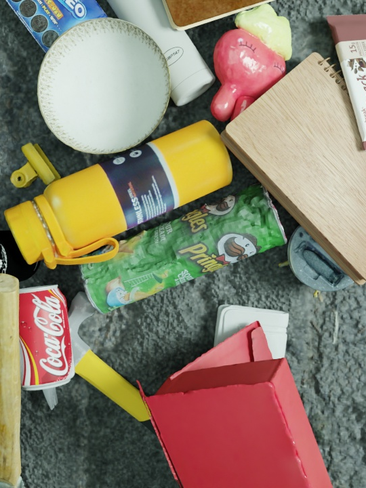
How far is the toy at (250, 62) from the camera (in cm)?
67.1
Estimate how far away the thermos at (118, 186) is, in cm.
64.5
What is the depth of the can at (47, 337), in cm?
66.8
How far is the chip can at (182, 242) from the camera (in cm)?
68.0
